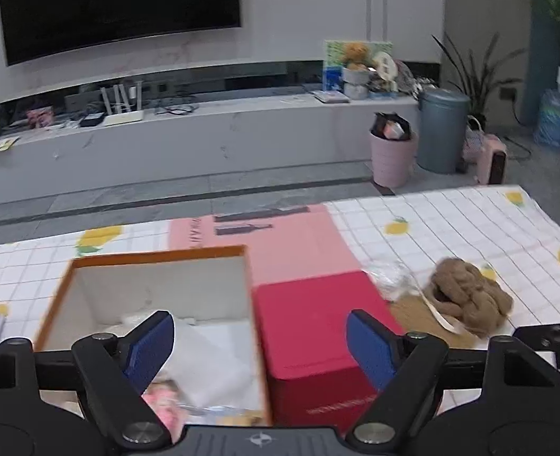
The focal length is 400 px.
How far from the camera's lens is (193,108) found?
5.852 feet

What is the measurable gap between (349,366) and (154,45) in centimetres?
184.4

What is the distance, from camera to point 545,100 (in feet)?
6.970

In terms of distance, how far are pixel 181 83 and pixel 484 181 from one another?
153.4 cm

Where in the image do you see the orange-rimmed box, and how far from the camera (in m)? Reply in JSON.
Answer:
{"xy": [153, 257], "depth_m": 0.427}

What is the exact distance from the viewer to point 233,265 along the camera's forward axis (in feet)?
1.454

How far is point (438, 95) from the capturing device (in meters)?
1.681

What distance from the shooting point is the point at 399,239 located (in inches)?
25.08

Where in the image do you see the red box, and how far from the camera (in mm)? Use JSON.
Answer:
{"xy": [314, 336], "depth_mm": 311}

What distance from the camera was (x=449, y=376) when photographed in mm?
90

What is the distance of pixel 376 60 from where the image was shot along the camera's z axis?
188.9 centimetres

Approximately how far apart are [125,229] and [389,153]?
1208 mm

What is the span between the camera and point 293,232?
65.6 centimetres

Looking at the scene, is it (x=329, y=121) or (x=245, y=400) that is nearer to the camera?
(x=245, y=400)

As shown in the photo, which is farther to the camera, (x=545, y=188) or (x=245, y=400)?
(x=545, y=188)

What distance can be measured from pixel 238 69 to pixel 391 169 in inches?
35.47

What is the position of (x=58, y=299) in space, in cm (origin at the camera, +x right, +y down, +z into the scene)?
(-23.3, 7.7, 36.7)

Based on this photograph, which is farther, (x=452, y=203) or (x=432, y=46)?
(x=432, y=46)

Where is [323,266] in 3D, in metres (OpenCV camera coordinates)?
(0.065, 0.056, 0.580)
